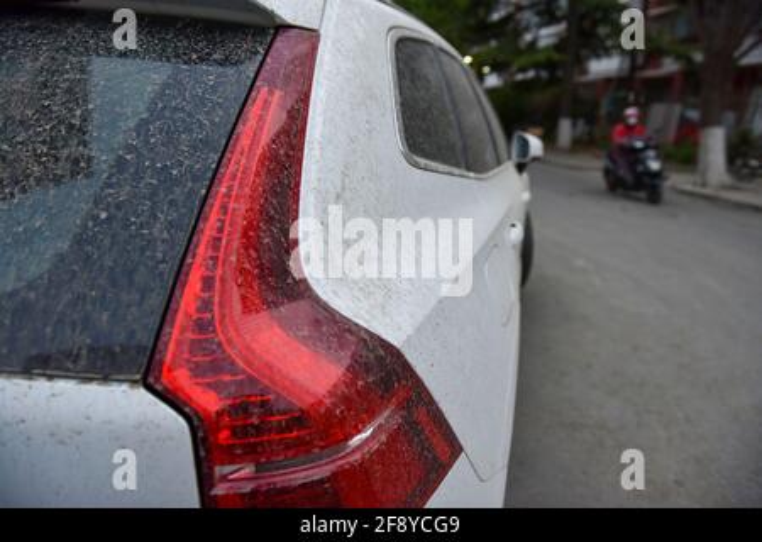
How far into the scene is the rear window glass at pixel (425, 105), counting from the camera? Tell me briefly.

Along the camera's viewing axis, the rear window glass at pixel (425, 105) is 262.6cm out.

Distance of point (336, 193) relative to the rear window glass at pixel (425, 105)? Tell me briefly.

The rear window glass at pixel (425, 105) and point (336, 193) sit about 85.9cm from each other.

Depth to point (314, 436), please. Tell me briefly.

Point (314, 436) sits 165.8cm from the camera.

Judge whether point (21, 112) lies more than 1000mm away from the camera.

yes

